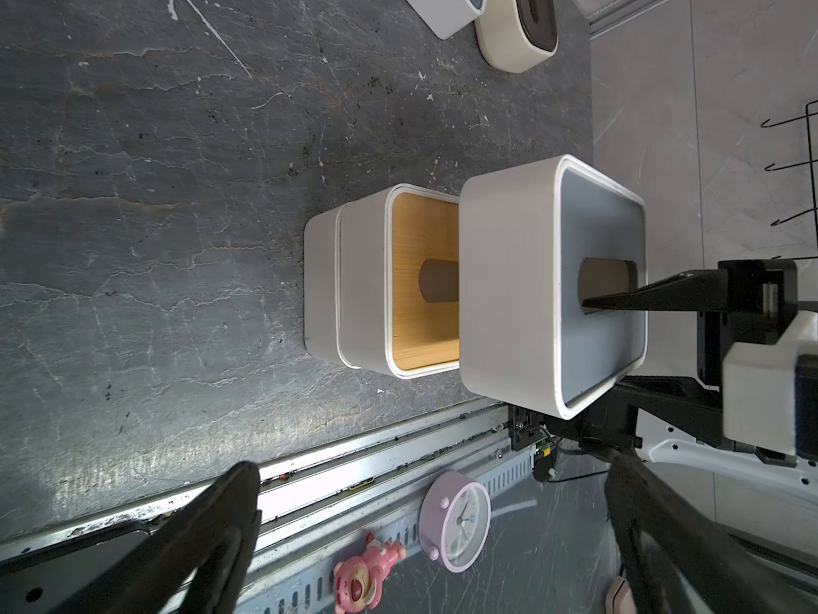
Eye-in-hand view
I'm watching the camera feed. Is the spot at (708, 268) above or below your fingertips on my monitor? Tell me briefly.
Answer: The spot at (708, 268) appears above the fingertips in the image.
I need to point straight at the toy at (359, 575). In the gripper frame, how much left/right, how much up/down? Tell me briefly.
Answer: Go 0.064 m to the left and 0.257 m down.
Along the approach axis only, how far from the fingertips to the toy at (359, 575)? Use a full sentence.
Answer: Along the gripper's pointing direction, the toy at (359, 575) lies ahead of the fingertips by 0.102 m.
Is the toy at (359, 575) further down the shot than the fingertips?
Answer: Yes.
